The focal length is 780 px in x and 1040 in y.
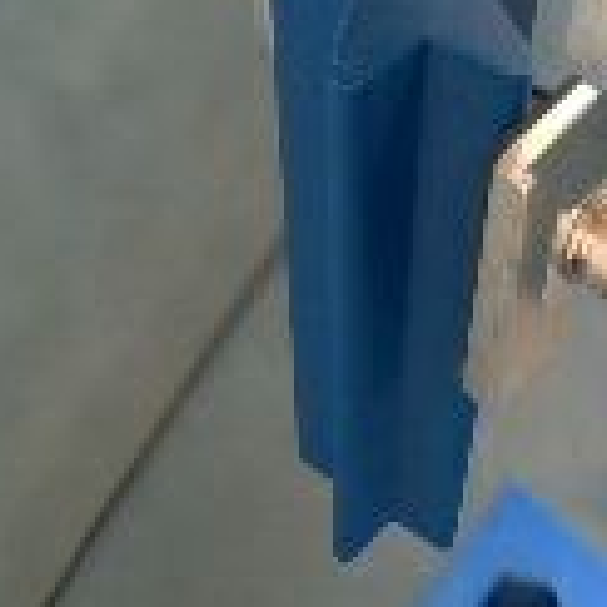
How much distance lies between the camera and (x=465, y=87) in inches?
4.65

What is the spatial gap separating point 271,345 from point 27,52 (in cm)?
18.6

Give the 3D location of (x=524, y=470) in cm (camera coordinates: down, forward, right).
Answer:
(7.1, 43.4, 12.7)

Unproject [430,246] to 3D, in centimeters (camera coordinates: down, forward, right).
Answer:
(-0.7, 13.4, 2.2)

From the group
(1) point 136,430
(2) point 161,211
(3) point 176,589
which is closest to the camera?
(3) point 176,589

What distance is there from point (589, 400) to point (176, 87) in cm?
29.3

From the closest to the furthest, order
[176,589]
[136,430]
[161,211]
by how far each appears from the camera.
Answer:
[176,589]
[136,430]
[161,211]

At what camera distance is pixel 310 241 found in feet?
0.48

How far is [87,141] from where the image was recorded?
465 millimetres

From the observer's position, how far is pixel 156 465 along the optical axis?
1.500 ft

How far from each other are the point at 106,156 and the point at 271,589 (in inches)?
8.31

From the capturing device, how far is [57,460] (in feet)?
1.40

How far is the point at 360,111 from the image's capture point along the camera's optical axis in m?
0.12

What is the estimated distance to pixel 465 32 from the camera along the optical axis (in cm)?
11.9

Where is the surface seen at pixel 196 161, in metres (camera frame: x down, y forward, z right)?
(-0.066, 0.508, -0.067)

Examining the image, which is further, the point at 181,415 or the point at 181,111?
the point at 181,111

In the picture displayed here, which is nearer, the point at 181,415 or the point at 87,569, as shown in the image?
the point at 87,569

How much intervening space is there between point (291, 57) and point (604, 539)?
346 mm

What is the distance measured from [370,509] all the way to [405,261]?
0.05 metres

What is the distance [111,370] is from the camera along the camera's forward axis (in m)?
0.45

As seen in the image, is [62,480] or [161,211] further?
[161,211]

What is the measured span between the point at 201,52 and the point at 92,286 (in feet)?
0.47

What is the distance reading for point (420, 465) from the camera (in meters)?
0.16
